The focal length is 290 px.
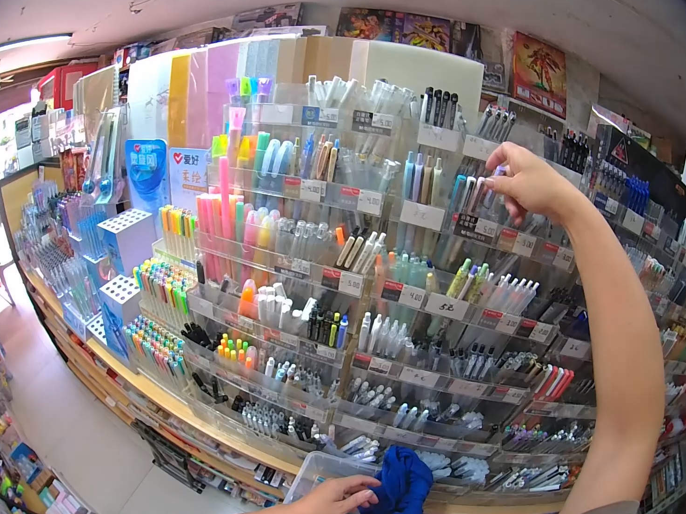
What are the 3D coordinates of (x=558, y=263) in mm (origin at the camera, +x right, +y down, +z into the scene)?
(301, 10, 316)

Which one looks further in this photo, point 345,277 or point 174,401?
point 174,401

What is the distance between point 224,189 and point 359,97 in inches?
9.28

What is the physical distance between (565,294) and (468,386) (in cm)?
19.4

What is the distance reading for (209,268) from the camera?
0.458 m

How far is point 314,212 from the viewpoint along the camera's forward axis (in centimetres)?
40.6

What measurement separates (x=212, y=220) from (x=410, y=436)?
46.0 cm

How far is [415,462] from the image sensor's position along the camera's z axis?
0.365 m

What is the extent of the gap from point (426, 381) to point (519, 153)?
318mm

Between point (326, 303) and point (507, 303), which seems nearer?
point (507, 303)

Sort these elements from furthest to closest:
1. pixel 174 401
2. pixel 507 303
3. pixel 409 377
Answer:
pixel 174 401 → pixel 409 377 → pixel 507 303

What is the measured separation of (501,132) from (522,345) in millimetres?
303

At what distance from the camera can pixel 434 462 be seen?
0.374m

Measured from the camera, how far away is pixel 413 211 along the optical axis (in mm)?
351

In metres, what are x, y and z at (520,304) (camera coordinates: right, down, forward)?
(0.232, 0.062, 0.319)

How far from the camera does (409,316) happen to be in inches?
15.27

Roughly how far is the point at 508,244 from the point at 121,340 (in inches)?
32.39

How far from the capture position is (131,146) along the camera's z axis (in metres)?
0.554

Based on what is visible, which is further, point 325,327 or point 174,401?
point 174,401

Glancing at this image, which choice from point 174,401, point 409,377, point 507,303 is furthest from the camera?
point 174,401

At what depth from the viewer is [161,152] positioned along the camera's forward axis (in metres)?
0.533

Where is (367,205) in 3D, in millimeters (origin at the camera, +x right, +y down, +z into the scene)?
(32, -67, 367)

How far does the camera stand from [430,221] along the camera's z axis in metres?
0.351
